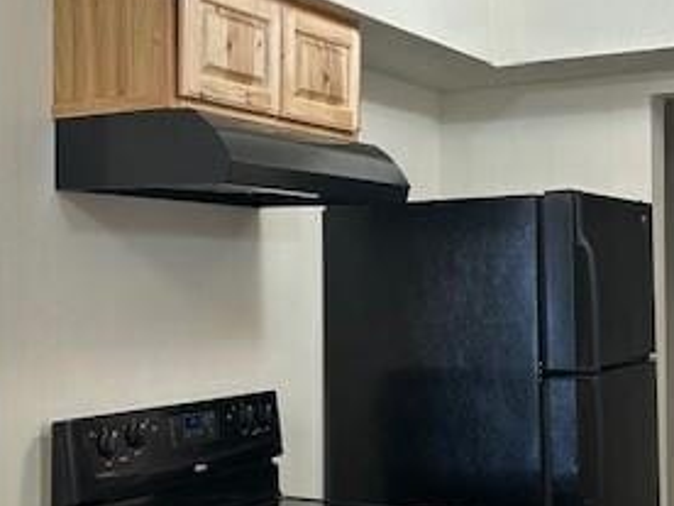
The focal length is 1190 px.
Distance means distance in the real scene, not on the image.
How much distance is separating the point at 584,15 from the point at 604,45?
0.10 m

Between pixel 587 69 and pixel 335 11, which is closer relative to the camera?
pixel 335 11

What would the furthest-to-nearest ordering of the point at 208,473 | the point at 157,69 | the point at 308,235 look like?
the point at 308,235 > the point at 208,473 > the point at 157,69

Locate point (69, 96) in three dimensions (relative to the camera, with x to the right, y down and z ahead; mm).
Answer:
(-519, -304, 2341)

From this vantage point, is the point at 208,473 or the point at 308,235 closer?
the point at 208,473

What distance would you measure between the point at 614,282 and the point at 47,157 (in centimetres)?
150

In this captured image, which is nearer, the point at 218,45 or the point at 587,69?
the point at 218,45

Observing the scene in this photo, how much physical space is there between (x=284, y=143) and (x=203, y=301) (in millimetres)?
589

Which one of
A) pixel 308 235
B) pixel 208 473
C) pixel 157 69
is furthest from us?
pixel 308 235

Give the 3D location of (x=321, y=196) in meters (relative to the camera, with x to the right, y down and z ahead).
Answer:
(-0.03, -0.12, 2.47)

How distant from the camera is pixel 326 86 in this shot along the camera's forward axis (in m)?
2.69

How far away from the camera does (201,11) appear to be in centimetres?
230

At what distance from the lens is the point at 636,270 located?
3.23 m

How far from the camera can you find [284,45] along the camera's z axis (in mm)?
2536

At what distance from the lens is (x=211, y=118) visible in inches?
87.8

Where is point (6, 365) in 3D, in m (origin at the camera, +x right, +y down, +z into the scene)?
(-0.61, 0.21, 2.21)

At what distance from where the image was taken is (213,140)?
7.11 ft

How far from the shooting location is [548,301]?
9.53ft

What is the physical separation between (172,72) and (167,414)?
748 millimetres

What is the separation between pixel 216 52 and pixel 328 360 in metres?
1.16

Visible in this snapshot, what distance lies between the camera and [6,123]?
2.24 meters

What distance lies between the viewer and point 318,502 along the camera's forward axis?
285cm

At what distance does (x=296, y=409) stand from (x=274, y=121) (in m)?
0.95
